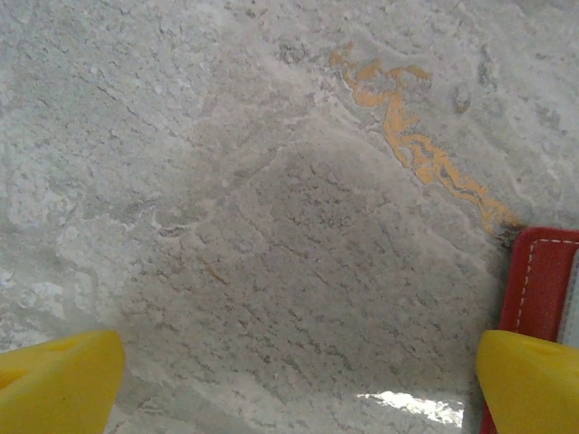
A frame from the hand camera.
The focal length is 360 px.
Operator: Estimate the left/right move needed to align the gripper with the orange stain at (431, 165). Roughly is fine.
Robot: 0.04 m to the right or so.
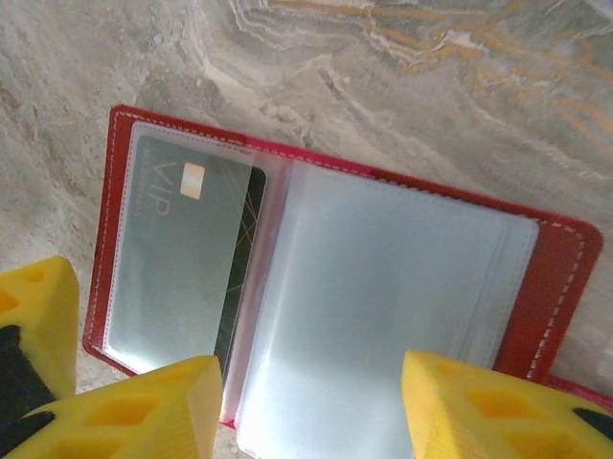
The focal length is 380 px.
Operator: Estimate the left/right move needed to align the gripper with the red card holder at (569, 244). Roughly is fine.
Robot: 0.06 m to the right or so.
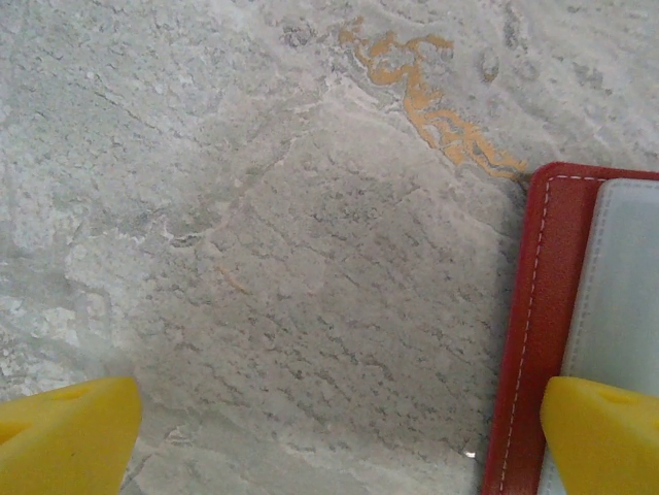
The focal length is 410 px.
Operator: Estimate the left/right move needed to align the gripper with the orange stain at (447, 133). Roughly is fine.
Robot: 0.03 m to the right or so.
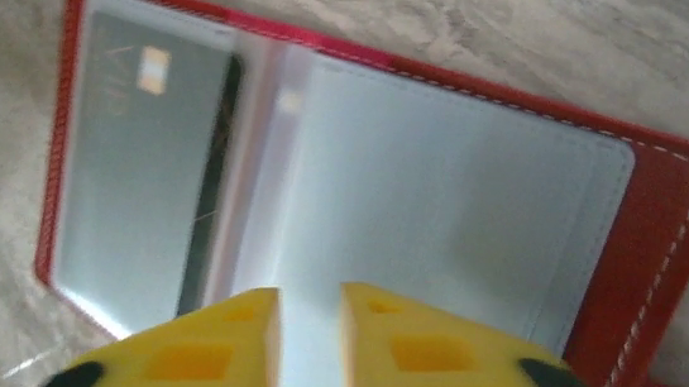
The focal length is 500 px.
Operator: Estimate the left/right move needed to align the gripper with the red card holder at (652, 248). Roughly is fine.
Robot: 0.06 m to the right or so.
